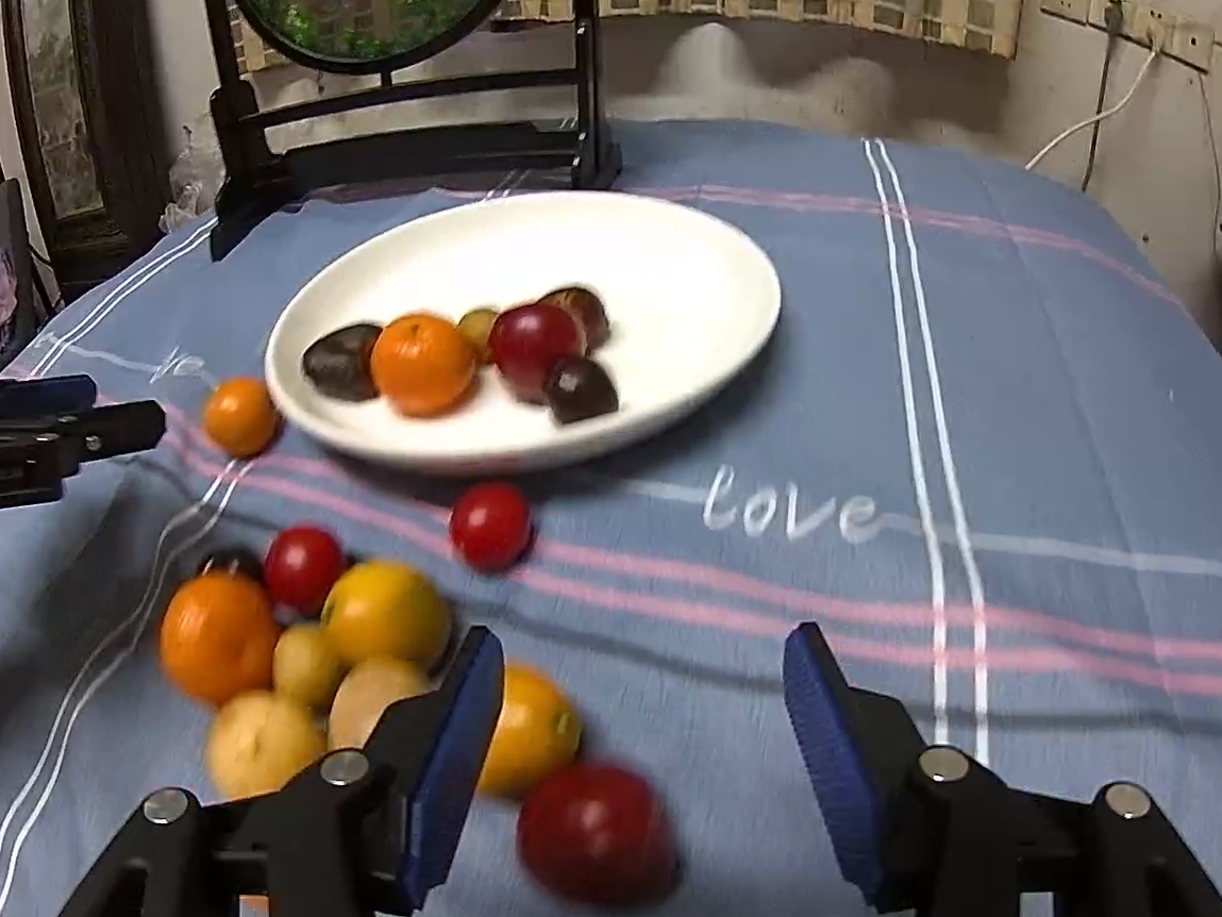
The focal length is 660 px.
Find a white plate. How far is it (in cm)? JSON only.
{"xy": [656, 280], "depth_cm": 35.3}
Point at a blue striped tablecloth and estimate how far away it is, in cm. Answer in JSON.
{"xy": [1027, 417], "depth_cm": 25.9}
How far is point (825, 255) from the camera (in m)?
0.37
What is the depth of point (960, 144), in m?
0.90
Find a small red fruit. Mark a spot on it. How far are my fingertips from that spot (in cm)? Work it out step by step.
Where the fingertips would meet: pixel (652, 655), depth ≈ 12.9 cm
Small red fruit: pixel (489, 526), depth ≈ 21.7 cm
Ahead = object depth - fingertip depth = 21.7 - 12.9 = 8.8 cm
Right of the fingertips ≈ -5.4 cm
Down from the fingertips ≈ -1.9 cm
Straight-line distance = √(ahead² + right² + down²) = √(8.8² + (-5.4)² + (-1.9)²) = 10.5 cm
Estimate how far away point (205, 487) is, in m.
0.26
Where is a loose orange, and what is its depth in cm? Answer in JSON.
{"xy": [240, 414], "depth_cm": 26.1}
